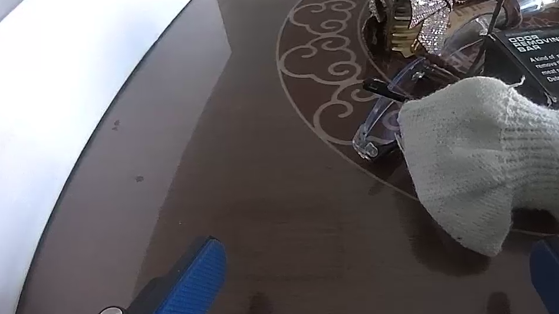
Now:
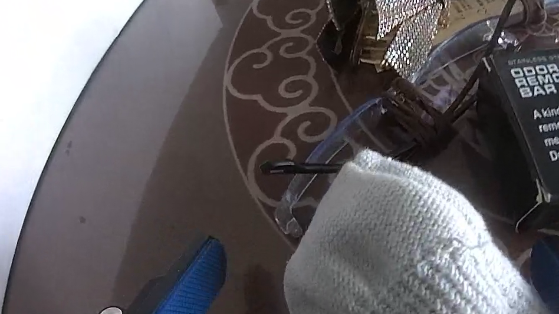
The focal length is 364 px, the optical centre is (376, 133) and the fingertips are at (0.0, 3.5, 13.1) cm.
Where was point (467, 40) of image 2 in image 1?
[469, 34]
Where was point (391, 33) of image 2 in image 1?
[420, 24]
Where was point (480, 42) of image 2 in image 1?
[477, 37]
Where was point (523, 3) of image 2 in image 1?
[505, 8]
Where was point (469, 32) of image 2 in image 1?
[470, 26]
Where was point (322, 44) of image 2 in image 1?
[365, 36]
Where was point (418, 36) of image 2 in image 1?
[438, 26]
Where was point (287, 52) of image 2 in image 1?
[329, 47]
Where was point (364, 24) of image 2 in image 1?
[390, 25]
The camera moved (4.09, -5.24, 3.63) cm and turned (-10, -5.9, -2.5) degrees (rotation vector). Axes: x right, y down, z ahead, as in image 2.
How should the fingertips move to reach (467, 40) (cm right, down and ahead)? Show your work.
Match in image 1: (469, 34)
Lens distortion: small
Corrected for the turn = (469, 34) rotated by (10, 5.9, 2.5) degrees = (524, -38)
Parallax in y = -38 - 40 = -78 px
Pixels from centre = -38 - 133 = -171 px
Depth = (focal length * move down - pixels from centre * move ahead) / parallax = (364 * (-5.24) - (-171) * 3.63) / (-78) = (-1907.36 - (-620.73)) / (-78) = -1286.63 / (-78) = 16.5 cm
Right of the camera: about 4.3 cm
Down from the camera: about -4.4 cm
Offset = (right, down, depth) - fingertips = (4.3, -4.4, 16.5) - (0.0, 3.5, 13.1) = (4.3, -7.9, 3.4) cm
If I closed now, would that point be between the fingertips? no
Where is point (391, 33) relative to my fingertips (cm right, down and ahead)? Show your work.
Match in image 1: (420, 24)
Lens distortion: small
Corrected for the turn = (420, 24) rotated by (10, 5.9, 2.5) degrees = (470, -50)
Parallax in y = -50 - 33 = -83 px
Pixels from centre = -50 - 133 = -183 px
Depth = (focal length * move down - pixels from centre * move ahead) / parallax = (364 * (-5.24) - (-183) * 3.63) / (-83) = (-1907.36 - (-664.29)) / (-83) = -1243.07 / (-83) = 15.0 cm
Right of the camera: about 0.7 cm
Down from the camera: about -4.3 cm
Offset = (right, down, depth) - fingertips = (0.7, -4.3, 15.0) - (0.0, 3.5, 13.1) = (0.7, -7.8, 1.9) cm
If I closed now, would that point be between the fingertips? no
